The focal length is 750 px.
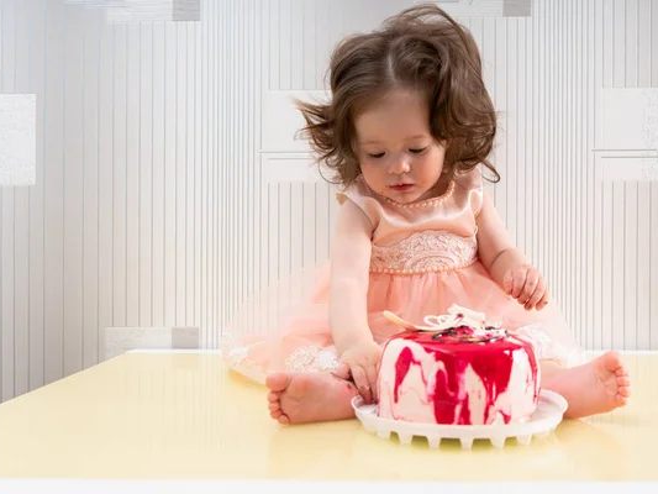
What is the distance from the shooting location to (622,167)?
134 centimetres

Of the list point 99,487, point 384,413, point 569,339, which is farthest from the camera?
point 569,339

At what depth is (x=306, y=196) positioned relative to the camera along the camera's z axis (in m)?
1.36

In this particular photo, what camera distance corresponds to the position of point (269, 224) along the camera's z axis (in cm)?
136

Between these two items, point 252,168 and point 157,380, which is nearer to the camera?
point 157,380

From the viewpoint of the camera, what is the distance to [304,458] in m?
0.67

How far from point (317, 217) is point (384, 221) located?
1.00 ft

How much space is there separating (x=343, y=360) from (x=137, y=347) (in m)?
0.62

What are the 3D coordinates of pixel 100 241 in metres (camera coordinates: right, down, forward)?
(-0.42, -0.01, 1.38)

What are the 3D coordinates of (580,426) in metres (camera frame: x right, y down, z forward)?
(0.27, 0.19, 0.80)

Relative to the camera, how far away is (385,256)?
1.09m

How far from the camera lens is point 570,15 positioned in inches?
52.8

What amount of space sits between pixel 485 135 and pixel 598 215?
378mm

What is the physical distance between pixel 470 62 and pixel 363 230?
0.92 ft

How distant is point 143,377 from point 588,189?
2.70 ft

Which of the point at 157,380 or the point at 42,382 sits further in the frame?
the point at 42,382

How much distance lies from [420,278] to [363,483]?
510mm

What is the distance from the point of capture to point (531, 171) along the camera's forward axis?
134cm

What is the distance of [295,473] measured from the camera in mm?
626

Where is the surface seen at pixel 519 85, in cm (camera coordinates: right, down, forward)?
(34, -29, 134)

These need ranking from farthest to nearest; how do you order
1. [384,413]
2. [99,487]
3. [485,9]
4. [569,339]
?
[485,9]
[569,339]
[384,413]
[99,487]

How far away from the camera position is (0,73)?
53.7 inches

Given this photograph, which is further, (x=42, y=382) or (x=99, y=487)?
(x=42, y=382)
